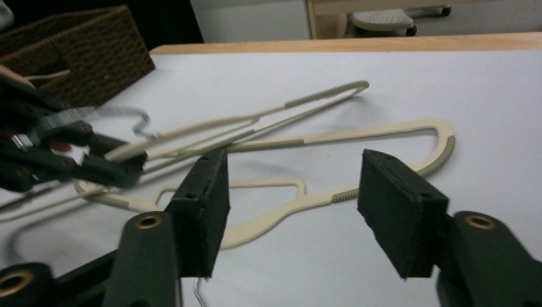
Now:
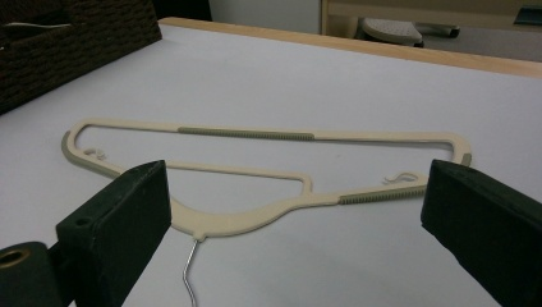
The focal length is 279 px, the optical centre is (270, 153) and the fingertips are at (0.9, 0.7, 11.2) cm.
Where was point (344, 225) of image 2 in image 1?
[339, 222]
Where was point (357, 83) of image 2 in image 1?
[342, 83]
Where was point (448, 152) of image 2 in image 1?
[434, 138]
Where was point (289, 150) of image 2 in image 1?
[282, 158]
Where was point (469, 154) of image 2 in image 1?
[453, 136]
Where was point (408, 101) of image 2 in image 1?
[392, 93]
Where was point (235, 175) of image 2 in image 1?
[234, 189]
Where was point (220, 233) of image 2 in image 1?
[225, 245]
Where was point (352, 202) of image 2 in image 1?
[344, 199]
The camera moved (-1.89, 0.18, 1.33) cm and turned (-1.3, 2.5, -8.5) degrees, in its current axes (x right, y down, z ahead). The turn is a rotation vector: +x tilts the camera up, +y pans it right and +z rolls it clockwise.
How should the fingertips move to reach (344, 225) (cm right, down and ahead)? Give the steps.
In image 1: (339, 222)
Lens distortion: small
Corrected for the turn = (339, 222) rotated by (1.3, -2.5, 8.5) degrees = (316, 223)
Shift in x = 316 - 344 = -28 px
Pixels from centre = 316 - 270 = 46 px
Depth = (focal length * move right - pixels from centre * move ahead) / shift = (279 * (-1.89) - 46 * 1.33) / (-28) = (-527.31 - 61.18) / (-28) = -588.49 / (-28) = 21.0 cm
Right of the camera = (x - centre x) * depth / focal length = (344 - 270) * 21.0 / 279 = 5.6 cm
Down from the camera = (y - centre y) * depth / focal length = (225 - 153) * 21.0 / 279 = 5.4 cm
From the fingertips = (right, down, depth) - fingertips = (5.6, 5.4, 21.0) - (0.9, 0.7, 11.2) = (4.7, 4.7, 9.8) cm
Between the fingers? no
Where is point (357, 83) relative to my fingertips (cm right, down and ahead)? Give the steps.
In image 1: (342, 83)
Lens distortion: small
Corrected for the turn = (342, 83) rotated by (1.3, -2.5, 8.5) degrees = (339, 88)
Shift in x = 339 - 357 = -18 px
Pixels from centre = 339 - 270 = 69 px
Depth = (focal length * move right - pixels from centre * move ahead) / shift = (279 * (-1.89) - 69 * 1.33) / (-18) = (-527.31 - 91.77) / (-18) = -619.08 / (-18) = 34.4 cm
Right of the camera = (x - centre x) * depth / focal length = (357 - 270) * 34.4 / 279 = 10.7 cm
Down from the camera = (y - centre y) * depth / focal length = (83 - 153) * 34.4 / 279 = -8.6 cm
From the fingertips = (right, down, depth) - fingertips = (10.7, -8.6, 34.4) - (0.9, 0.7, 11.2) = (9.8, -9.3, 23.2) cm
Between the fingers? no
